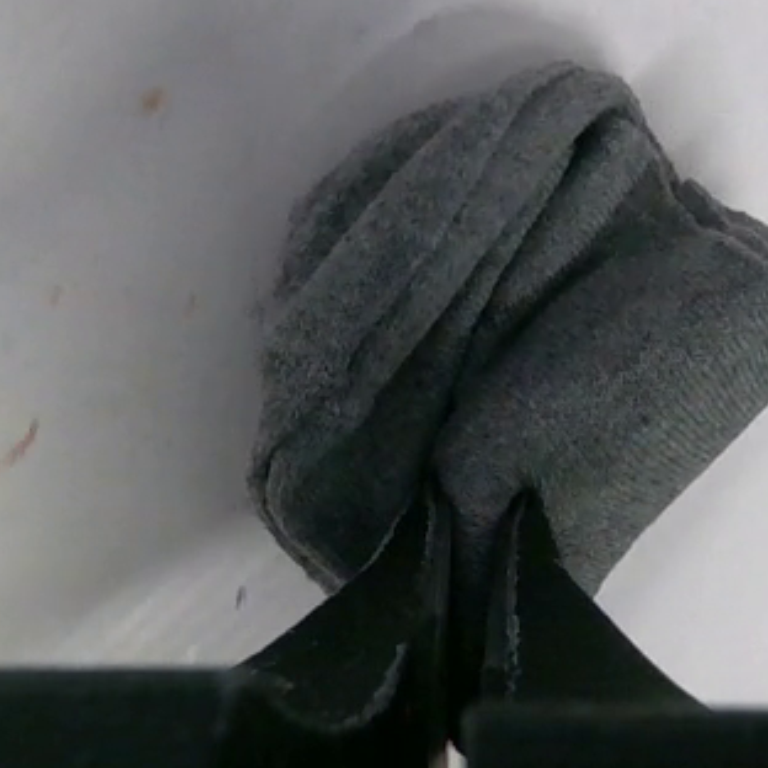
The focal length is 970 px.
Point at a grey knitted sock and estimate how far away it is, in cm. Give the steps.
Position in the image: (523, 308)
Opposite edges: (294, 552), (670, 169)
Size in the image = sqrt((670 - 294)**2 + (552 - 169)**2) = 537 px
Physical size ~ 8.4 cm
Distance = focal length * physical size / size in the image = 970 * 8.4 / 537 = 15.2 cm
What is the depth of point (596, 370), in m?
0.140
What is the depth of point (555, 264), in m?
0.145
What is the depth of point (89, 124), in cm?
12.0
